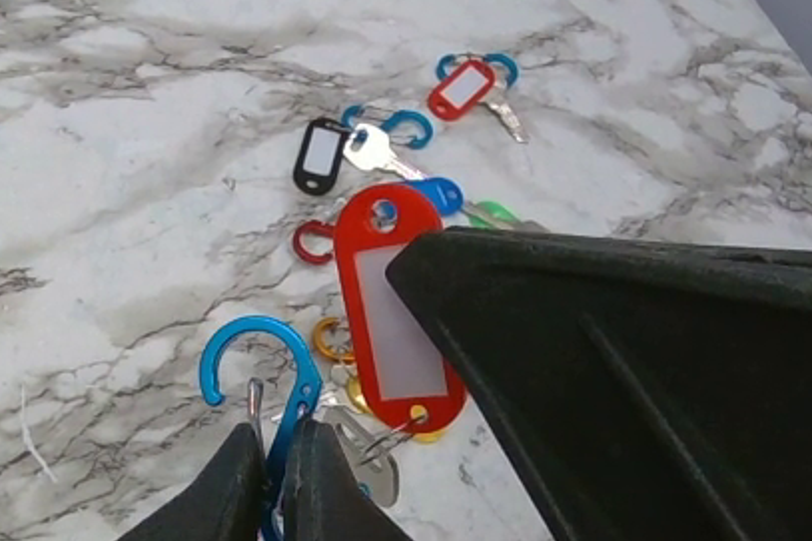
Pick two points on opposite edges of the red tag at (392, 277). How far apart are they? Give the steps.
Actual span ≈ 4.9 cm
Opposite edges: (380, 187), (415, 432)
Span in the image = √((415 − 380)² + (432 − 187)²) = 247 px
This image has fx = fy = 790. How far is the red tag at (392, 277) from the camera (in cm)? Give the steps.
Depth = focal length × actual span / span in the image = 790 × 4.9 / 247 = 15.7 cm
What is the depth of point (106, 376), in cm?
32.2
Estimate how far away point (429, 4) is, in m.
0.487
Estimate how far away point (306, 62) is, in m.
0.436
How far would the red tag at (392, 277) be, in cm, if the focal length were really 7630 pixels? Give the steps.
Depth = focal length × actual span / span in the image = 7630 × 4.9 / 247 = 151.4 cm
